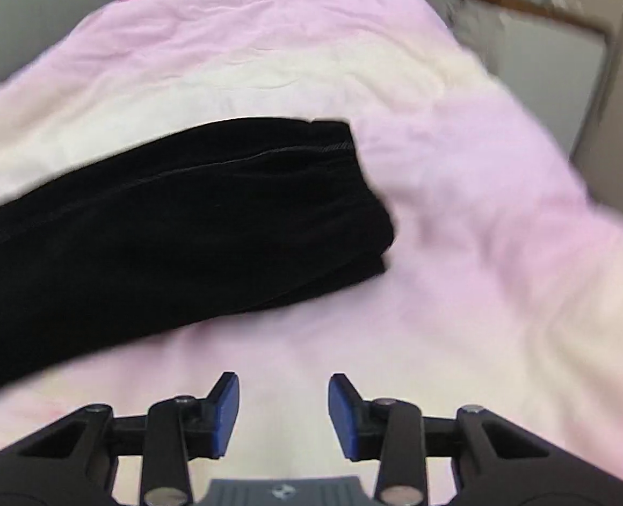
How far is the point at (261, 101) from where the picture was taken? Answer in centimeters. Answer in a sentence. I'd say 46.3 centimetres.
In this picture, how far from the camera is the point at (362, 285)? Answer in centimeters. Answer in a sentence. It's about 31.6 centimetres away.
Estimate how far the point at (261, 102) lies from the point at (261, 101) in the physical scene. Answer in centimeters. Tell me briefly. 0.4 centimetres or so.
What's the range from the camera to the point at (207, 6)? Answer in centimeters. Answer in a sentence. It's roughly 61.1 centimetres from the lens.
